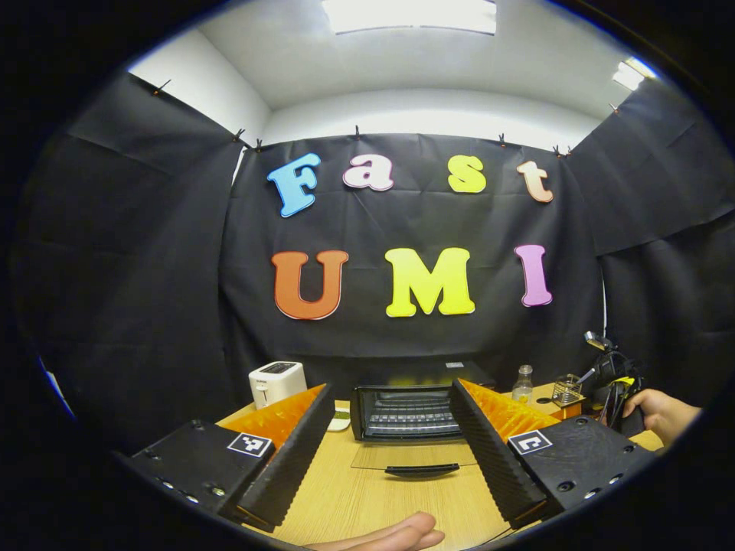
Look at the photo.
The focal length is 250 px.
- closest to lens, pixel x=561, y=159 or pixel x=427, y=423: pixel x=427, y=423
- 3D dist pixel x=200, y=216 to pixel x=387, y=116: 1350 millimetres
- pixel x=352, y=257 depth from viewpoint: 896 millimetres
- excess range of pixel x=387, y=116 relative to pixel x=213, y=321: 535 millimetres
